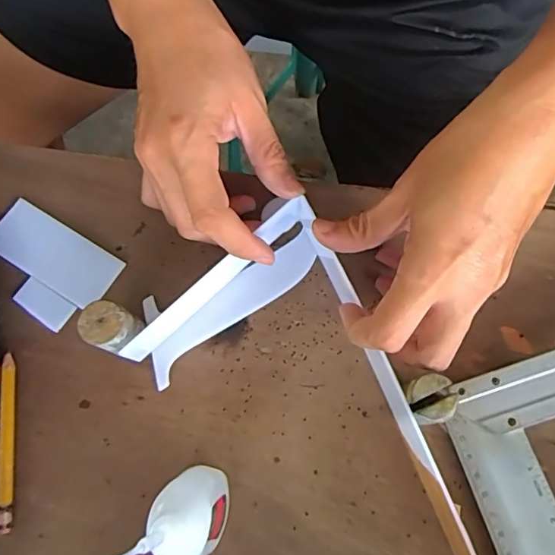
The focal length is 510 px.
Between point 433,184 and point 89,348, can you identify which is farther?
point 89,348

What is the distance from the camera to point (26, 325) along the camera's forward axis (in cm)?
34.1

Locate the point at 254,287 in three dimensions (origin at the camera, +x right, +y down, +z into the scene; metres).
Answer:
(-0.014, 0.006, 0.337)

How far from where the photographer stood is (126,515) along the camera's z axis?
305mm

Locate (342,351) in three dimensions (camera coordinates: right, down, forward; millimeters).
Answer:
(42, 46, 324)

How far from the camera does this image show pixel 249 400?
0.320 metres

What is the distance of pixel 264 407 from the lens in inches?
12.53

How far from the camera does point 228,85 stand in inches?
11.03

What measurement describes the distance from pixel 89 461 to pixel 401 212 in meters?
0.231

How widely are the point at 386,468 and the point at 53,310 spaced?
22.9cm

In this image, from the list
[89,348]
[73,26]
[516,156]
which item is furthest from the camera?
[73,26]

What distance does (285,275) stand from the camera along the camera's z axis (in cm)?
33.8

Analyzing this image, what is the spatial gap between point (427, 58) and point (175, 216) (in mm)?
261

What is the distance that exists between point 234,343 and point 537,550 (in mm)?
202

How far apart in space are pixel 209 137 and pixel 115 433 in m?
0.184

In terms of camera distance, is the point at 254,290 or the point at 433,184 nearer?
the point at 433,184

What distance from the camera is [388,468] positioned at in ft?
0.997

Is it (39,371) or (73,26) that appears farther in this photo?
(73,26)

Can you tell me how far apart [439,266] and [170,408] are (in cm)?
18.4

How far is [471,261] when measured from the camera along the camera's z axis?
240 mm

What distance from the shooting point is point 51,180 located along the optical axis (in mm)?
367

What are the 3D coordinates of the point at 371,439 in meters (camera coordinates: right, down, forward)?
(0.057, 0.096, 0.309)

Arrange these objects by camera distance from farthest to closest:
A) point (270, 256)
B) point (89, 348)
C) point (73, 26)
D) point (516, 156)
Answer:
point (73, 26) > point (89, 348) > point (270, 256) > point (516, 156)
